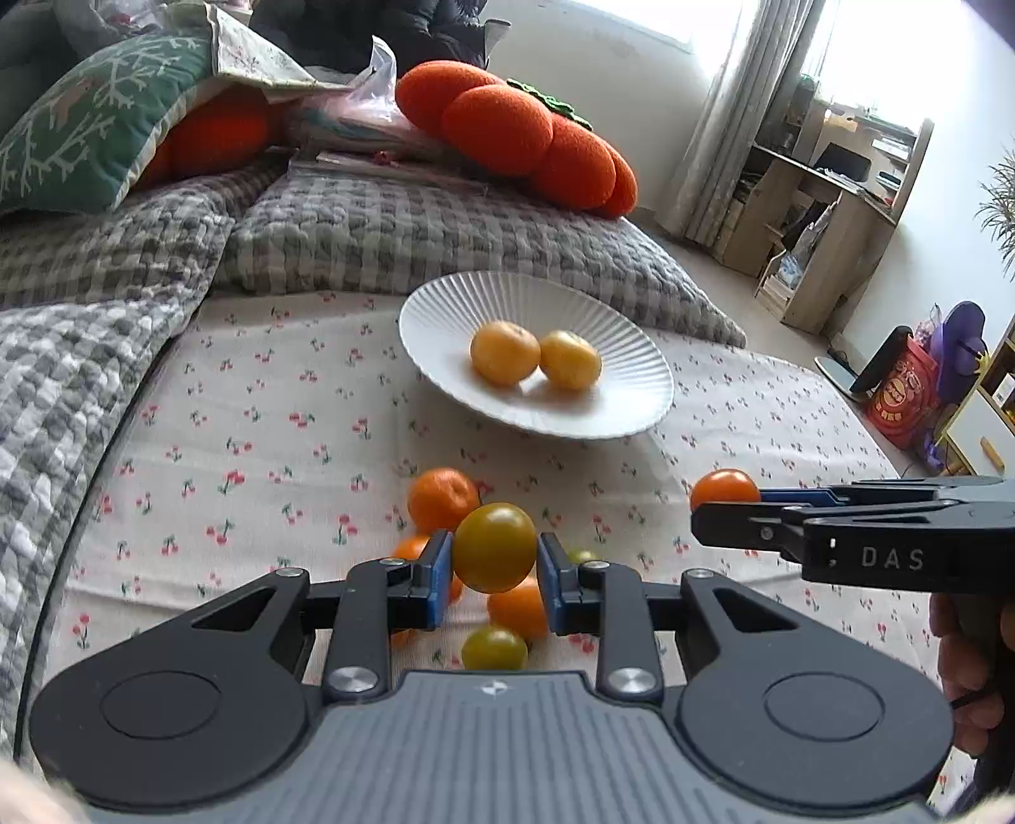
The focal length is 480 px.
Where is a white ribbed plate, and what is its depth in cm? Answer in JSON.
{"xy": [628, 399], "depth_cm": 34.3}
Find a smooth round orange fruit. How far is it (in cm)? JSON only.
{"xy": [502, 350], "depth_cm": 33.0}
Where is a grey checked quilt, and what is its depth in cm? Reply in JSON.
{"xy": [93, 321], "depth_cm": 23.7}
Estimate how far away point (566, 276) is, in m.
0.458
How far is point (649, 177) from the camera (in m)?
2.167
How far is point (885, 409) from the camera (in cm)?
125.2
